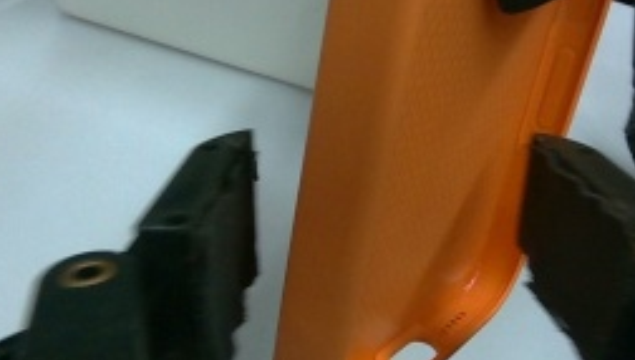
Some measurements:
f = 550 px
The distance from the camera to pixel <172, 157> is 30.2 cm.
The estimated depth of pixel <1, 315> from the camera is 23.8 cm.
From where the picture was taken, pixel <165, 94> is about 33.3 cm away.
